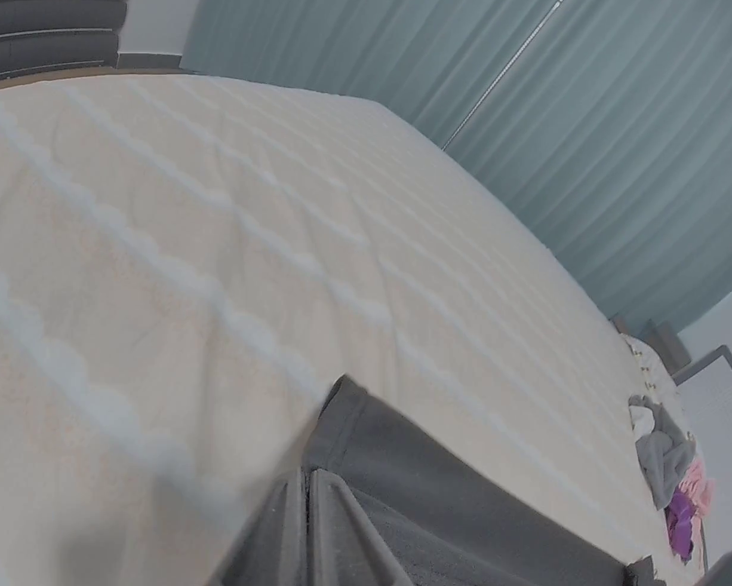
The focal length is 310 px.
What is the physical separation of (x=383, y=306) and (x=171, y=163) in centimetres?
20.1

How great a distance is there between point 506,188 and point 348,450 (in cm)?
159.7

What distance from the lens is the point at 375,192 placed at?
39.7cm

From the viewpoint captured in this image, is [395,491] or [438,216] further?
[438,216]

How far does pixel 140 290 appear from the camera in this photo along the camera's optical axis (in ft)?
0.412

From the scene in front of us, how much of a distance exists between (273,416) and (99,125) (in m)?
0.269

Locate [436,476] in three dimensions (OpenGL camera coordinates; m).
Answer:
(0.043, -0.101, -0.157)

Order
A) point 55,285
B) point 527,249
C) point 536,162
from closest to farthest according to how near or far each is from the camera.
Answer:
point 55,285
point 527,249
point 536,162

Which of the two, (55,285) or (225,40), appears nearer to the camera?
(55,285)

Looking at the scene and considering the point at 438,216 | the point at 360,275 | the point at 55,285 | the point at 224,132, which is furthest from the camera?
the point at 438,216

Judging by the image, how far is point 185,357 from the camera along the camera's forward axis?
0.120 metres

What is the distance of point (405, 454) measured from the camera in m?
0.153

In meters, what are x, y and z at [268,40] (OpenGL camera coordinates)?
(-0.468, 1.402, -1.385)

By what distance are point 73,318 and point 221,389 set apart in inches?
2.93

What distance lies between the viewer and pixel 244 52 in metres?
1.448

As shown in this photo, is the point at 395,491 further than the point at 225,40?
No

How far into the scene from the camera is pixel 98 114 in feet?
0.615

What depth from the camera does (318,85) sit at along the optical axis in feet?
4.776

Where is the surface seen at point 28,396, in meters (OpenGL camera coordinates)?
(-0.121, -0.036, -0.067)

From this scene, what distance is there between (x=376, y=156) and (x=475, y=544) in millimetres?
541

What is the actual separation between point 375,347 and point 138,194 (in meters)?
0.187

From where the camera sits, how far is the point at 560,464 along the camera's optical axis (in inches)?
10.35

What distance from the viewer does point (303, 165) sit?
331 mm
